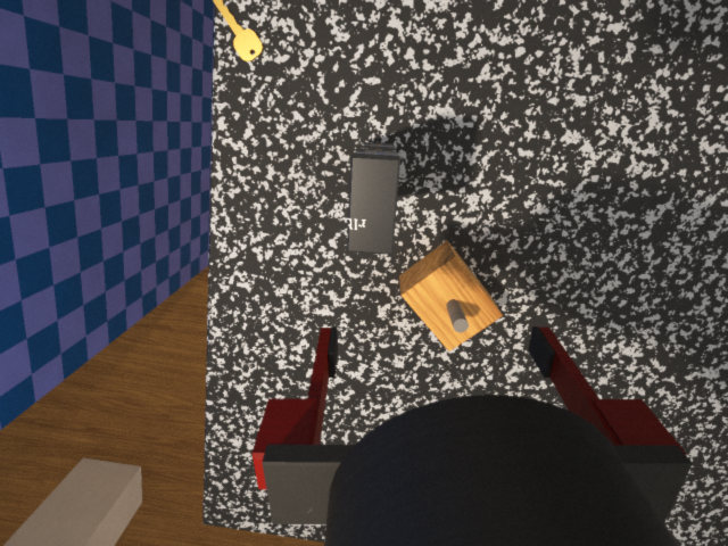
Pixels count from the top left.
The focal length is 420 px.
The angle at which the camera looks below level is 71 deg.
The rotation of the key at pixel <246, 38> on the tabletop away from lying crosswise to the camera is 57 deg.
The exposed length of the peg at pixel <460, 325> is 3.4 centimeters.
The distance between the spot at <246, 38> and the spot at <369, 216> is 20.6 centimeters.
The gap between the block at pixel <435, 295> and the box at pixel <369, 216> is 5.8 centimeters.
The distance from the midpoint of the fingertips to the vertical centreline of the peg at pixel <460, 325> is 6.1 centimeters.
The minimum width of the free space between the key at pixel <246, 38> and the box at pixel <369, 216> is 9.7 centimeters.
